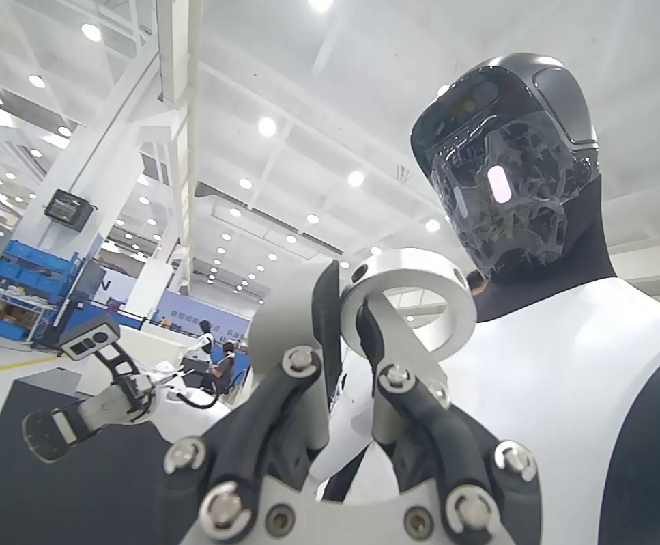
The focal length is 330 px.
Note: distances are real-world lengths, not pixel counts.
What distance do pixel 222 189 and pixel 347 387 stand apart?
26.881 ft

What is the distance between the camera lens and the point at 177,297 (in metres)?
7.468

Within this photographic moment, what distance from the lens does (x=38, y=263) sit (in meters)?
4.928

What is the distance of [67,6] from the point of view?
4.453 meters

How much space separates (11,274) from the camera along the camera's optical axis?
15.409 feet

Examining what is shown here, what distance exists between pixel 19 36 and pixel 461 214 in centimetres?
763.8

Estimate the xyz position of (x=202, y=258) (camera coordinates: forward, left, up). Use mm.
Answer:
(8463, 3231, 351)

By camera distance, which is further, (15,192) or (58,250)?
(15,192)

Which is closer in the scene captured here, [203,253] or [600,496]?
[600,496]

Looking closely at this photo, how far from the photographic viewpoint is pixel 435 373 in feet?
0.294

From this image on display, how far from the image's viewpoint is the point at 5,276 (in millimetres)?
4650

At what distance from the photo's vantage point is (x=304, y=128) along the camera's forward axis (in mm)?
5592

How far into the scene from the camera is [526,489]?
61 mm

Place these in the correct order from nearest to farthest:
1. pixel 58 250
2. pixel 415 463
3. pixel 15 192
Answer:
1. pixel 415 463
2. pixel 58 250
3. pixel 15 192

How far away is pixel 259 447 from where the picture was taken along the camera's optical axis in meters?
0.067

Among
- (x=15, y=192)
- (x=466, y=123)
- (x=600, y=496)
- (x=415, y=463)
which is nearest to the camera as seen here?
(x=415, y=463)

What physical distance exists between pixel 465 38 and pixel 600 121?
7.189 feet

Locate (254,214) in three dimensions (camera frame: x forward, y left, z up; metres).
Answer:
(8.414, 1.880, 1.443)

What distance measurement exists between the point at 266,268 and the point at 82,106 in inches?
195.95

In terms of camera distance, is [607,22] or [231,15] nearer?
[607,22]

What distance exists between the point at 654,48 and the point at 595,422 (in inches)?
212.34

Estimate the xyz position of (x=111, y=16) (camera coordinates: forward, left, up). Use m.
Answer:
(4.468, 2.956, 3.454)

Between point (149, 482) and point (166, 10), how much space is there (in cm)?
500.2
